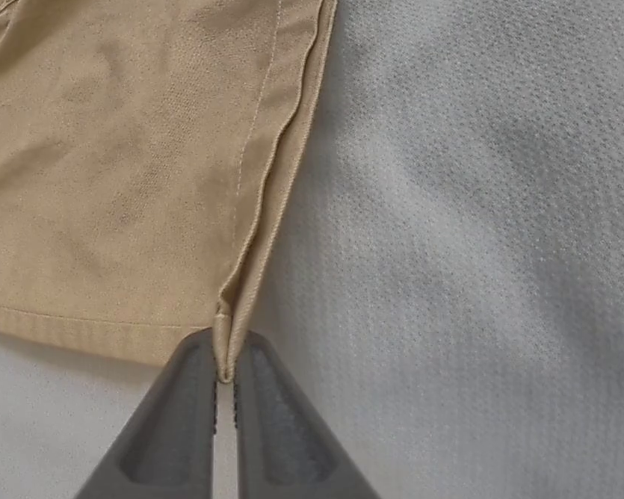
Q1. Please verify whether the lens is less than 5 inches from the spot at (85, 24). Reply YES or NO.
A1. NO

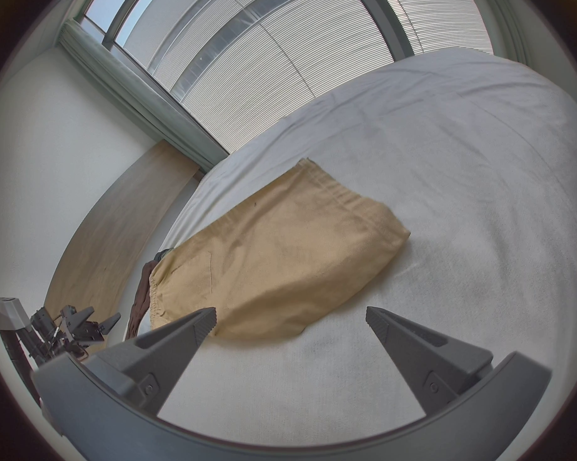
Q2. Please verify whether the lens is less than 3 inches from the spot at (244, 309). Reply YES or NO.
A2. NO

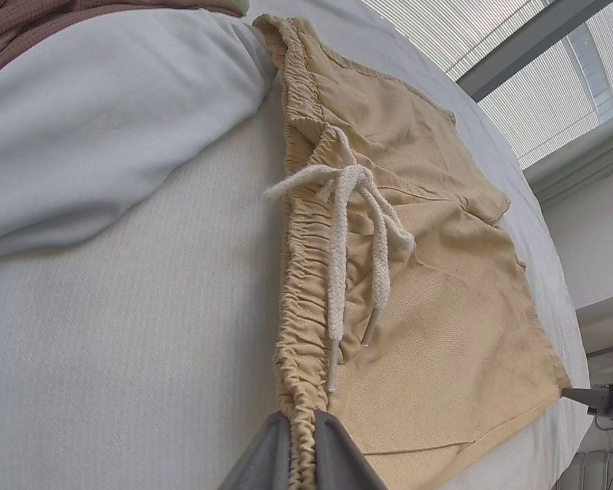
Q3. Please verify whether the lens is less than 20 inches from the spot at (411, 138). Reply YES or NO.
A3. YES

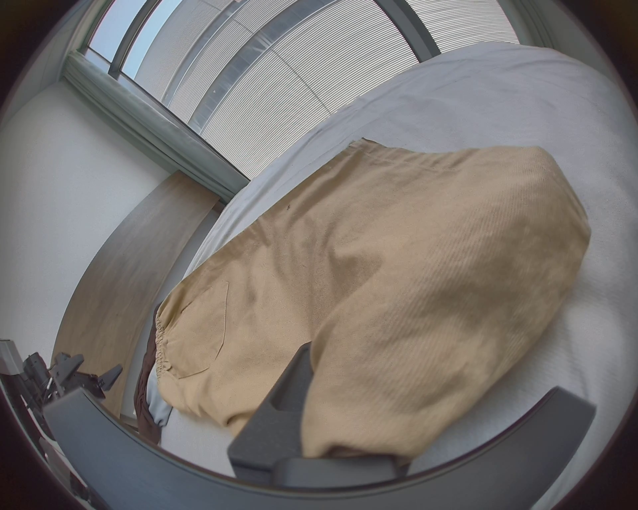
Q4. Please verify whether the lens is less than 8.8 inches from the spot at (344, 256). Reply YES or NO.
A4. YES

